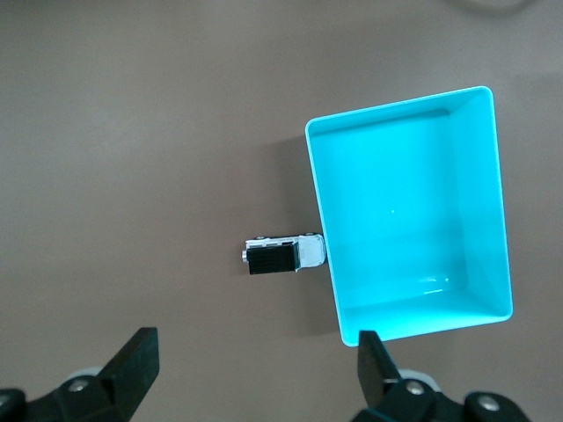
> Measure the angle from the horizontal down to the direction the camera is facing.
approximately 82 deg
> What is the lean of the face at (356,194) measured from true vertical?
approximately 89 deg
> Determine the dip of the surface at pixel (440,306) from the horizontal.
approximately 90 deg
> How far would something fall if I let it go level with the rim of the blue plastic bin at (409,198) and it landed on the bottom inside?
approximately 95 mm
